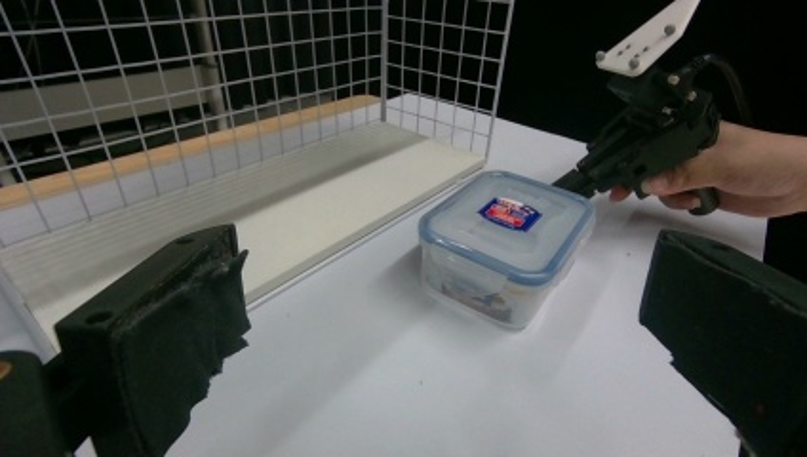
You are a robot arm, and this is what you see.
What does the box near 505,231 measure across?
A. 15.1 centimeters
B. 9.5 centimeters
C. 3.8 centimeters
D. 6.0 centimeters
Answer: B
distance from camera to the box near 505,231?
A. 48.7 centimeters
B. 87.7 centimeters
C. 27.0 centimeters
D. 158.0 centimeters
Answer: C
